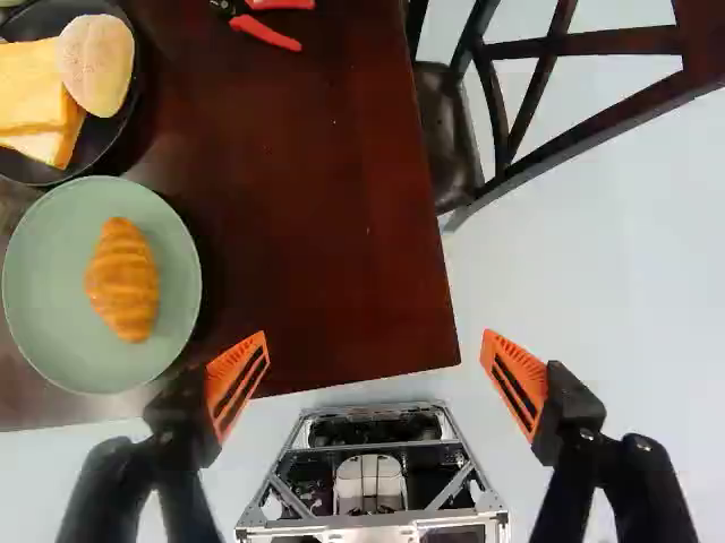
> What is the depth value of pixel [599, 195]? Measure in inches. Just the number.
40.2
> How far does the camera sit from pixel [559, 459]? Measure in inches. Just the number.
3.7
> I'd like the distance from the camera to pixel [458, 152]. Measure in inches. Just the number.
24.8
> Does pixel [195, 389] or pixel [476, 466] sit farther from the camera?
pixel [476, 466]
